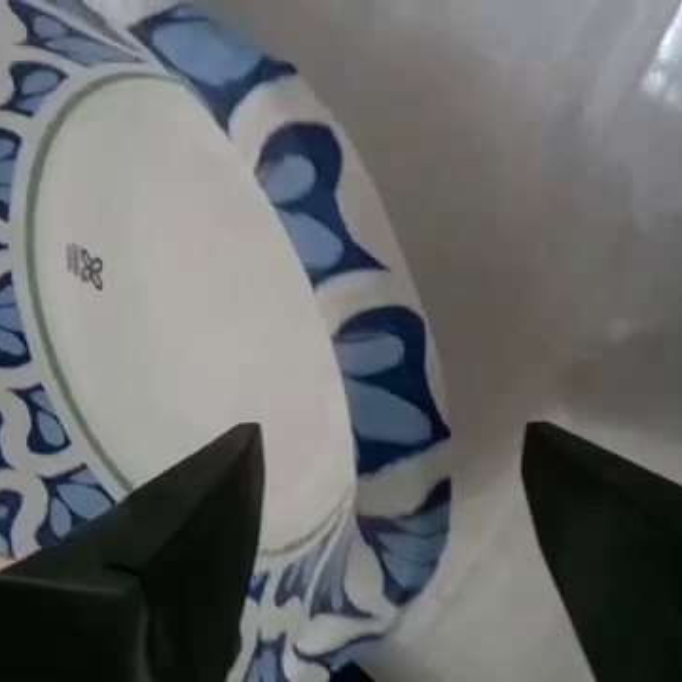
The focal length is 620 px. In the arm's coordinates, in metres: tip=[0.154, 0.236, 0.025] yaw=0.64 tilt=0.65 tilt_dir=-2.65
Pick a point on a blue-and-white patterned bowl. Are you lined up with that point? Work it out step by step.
Blue-and-white patterned bowl: pixel (108, 201)
Going straight down, the gripper lands at: (451, 414)
Offset right in the image: about -0.090 m
Offset up in the image: about 0.043 m
Image right, in the arm's axes = (cos(yaw), sin(yaw)) = (cos(0.64), sin(0.64)) = (0.802, 0.597)
Image up, in the arm's axes = (-sin(yaw), cos(yaw)) = (-0.597, 0.802)
Move = offset right * image right + offset up * image up = -0.090 * (0.802, 0.597) + 0.043 * (-0.597, 0.802) = (-0.098, -0.019) m
New position = tip + move = (0.154, 0.236) + (-0.098, -0.019) = (0.056, 0.217) m
Distance to move = sqrt((-0.098)^2 + (-0.019)^2) = 0.100 m
Lined up (within 0.02 m)? 0.100 >= 0.02, so no
